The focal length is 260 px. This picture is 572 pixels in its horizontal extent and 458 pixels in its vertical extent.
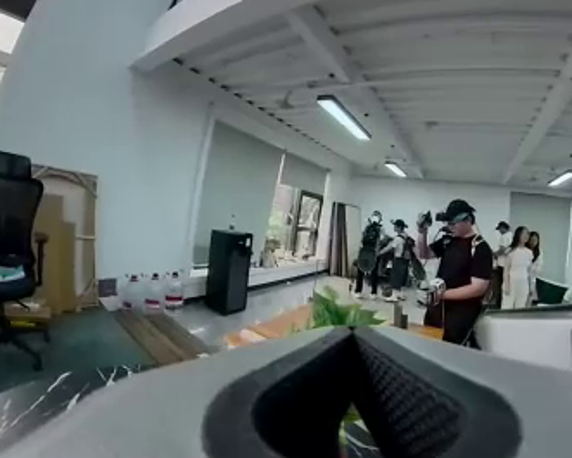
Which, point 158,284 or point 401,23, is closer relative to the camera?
point 401,23

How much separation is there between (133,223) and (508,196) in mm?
6297

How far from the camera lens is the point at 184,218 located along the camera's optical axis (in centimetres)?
341.0

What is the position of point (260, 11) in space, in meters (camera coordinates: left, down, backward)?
(0.240, -1.376, -1.390)

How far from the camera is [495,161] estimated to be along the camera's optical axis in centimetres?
361.2

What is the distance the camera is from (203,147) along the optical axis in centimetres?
340.9

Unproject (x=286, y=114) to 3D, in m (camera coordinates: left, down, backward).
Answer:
(0.052, -1.806, -3.975)

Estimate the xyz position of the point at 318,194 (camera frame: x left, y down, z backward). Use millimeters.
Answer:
(-716, -771, -5786)

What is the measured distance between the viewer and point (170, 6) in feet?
8.10

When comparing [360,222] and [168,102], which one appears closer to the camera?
[168,102]

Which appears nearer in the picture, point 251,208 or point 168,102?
point 168,102

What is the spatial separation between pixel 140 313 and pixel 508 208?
630.1 centimetres

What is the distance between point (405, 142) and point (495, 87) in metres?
2.06

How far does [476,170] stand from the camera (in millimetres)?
3982

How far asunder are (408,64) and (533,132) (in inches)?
75.66

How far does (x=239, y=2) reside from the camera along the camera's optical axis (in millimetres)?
1338

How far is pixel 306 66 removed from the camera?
2416 mm

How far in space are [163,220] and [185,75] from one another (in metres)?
1.79

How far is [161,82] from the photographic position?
2.77 meters

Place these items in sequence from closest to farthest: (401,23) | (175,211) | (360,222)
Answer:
(401,23), (175,211), (360,222)

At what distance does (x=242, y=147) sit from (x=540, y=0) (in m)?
3.96

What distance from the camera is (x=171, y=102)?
2.95 metres

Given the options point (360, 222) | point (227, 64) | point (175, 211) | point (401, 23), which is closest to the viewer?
point (401, 23)
